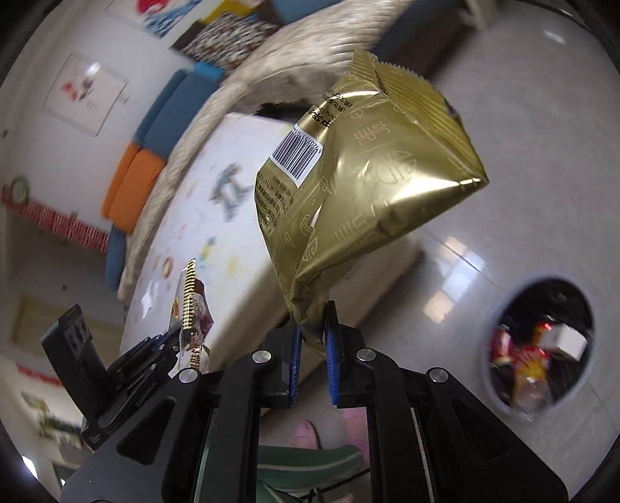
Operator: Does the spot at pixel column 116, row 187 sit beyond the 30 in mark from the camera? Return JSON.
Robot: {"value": true}
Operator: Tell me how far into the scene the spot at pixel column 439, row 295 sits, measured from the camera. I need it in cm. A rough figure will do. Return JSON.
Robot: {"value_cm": 56}
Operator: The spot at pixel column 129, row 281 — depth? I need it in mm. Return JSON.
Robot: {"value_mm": 1342}
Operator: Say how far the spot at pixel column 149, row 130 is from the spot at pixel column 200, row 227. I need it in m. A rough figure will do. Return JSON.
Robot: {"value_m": 1.69}
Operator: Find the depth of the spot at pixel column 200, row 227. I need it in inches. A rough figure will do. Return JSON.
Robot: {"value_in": 20}
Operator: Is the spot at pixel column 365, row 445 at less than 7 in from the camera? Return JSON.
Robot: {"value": false}
